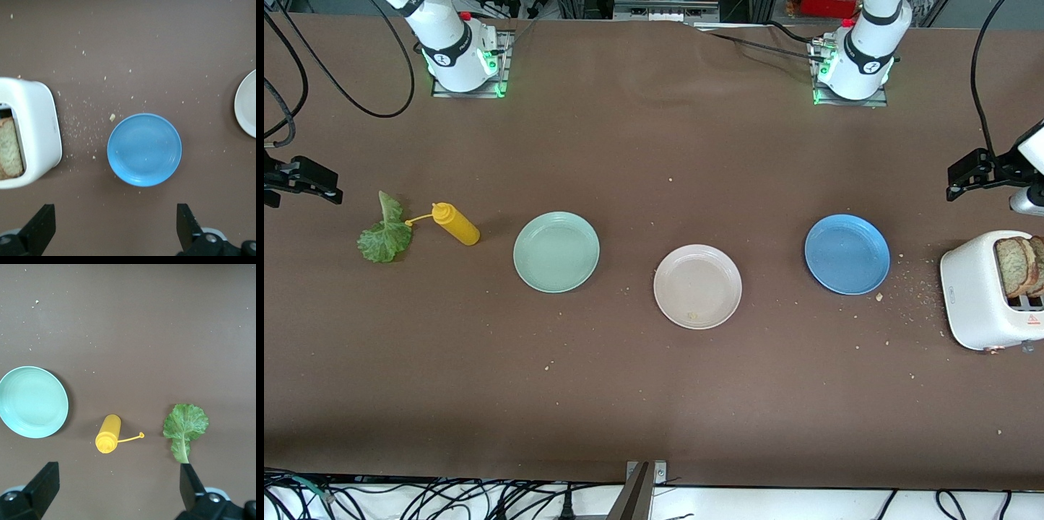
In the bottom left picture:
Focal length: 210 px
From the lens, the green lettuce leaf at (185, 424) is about 55cm away.
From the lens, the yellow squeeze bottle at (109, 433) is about 44cm away.
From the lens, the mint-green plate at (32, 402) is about 58cm away.
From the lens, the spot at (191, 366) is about 54cm away.
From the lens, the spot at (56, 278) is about 52cm away.
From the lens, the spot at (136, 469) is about 60cm away.
